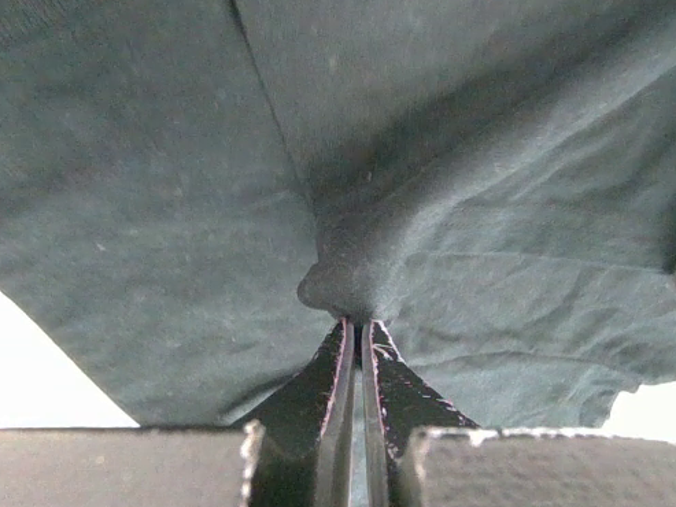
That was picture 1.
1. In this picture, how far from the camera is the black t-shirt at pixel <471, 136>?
I'd say 166 millimeters.
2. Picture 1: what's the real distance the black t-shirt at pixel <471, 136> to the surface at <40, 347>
Close to 150 millimeters.
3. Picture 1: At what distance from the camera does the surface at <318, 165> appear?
161 millimeters, roughly.
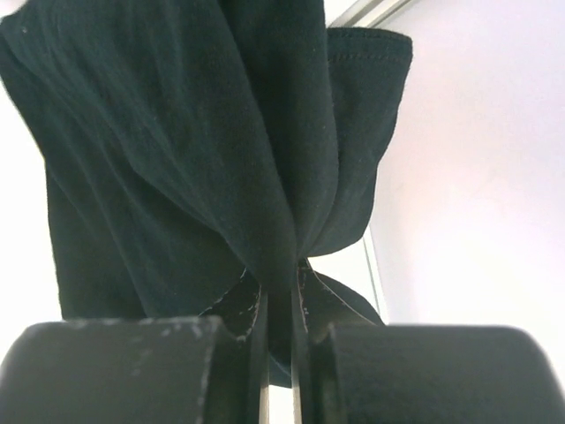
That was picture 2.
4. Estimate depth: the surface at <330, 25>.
I'd estimate 414 millimeters.
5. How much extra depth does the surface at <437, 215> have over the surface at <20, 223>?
That's about 74 millimeters.
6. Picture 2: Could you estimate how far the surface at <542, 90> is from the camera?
Close to 264 millimeters.
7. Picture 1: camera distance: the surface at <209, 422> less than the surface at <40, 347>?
No
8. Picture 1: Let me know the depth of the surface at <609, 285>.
It's about 231 millimeters away.
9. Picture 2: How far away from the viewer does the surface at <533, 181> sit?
283 millimeters or so.
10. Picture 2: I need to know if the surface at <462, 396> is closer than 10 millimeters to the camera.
No
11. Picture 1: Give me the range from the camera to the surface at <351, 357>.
The camera is 116 millimeters from the surface at <351, 357>.
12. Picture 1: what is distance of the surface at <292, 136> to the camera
Its depth is about 153 millimeters.
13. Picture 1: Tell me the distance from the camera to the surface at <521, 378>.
It's 251 millimeters away.
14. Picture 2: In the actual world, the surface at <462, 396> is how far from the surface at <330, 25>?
Straight line: 458 millimeters.
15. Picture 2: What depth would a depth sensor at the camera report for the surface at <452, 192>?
Approximately 348 millimeters.
